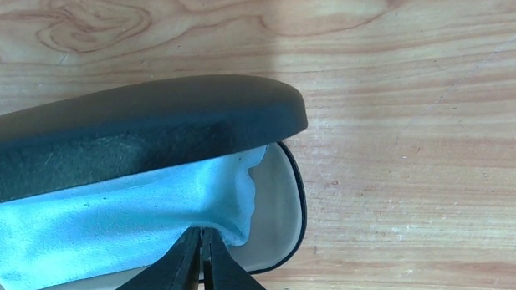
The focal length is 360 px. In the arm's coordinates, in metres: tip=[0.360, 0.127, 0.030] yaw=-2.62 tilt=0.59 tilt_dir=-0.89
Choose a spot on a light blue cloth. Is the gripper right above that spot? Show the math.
Light blue cloth: pixel (94, 230)
Spot straight below the gripper: (205, 228)
Offset right in the picture ≈ -0.045 m
Offset up in the picture ≈ 0.003 m
Picture right, in the arm's axes = (cos(yaw), sin(yaw)) = (cos(-2.62), sin(-2.62)) = (-0.867, -0.498)
Picture up, in the arm's axes = (-sin(yaw), cos(yaw)) = (0.498, -0.867)
Move = offset right × picture right + offset up × picture up = -0.045 × (-0.867, -0.498) + 0.003 × (0.498, -0.867) = (0.041, 0.020) m
Target = tip + move = (0.360, 0.127) + (0.041, 0.020) = (0.401, 0.147) m
Distance to move = √(0.041² + 0.020²) = 0.046 m
Lined up (within 0.02 m)? 0.046 ≥ 0.02, so no
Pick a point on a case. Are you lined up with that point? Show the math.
Case: pixel (119, 132)
Spot straight below the gripper: (205, 228)
Offset right in the picture ≈ -0.009 m
Offset up in the picture ≈ 0.051 m
Picture right, in the arm's axes = (cos(yaw), sin(yaw)) = (cos(-2.62), sin(-2.62)) = (-0.867, -0.498)
Picture up, in the arm's axes = (-sin(yaw), cos(yaw)) = (0.498, -0.867)
Move = offset right × picture right + offset up × picture up = -0.009 × (-0.867, -0.498) + 0.051 × (0.498, -0.867) = (0.033, -0.040) m
Target = tip + move = (0.360, 0.127) + (0.033, -0.040) = (0.393, 0.087) m
Distance to move = √(0.033² + (-0.040)²) = 0.052 m
Lined up (within 0.02 m)? 0.052 ≥ 0.02, so no
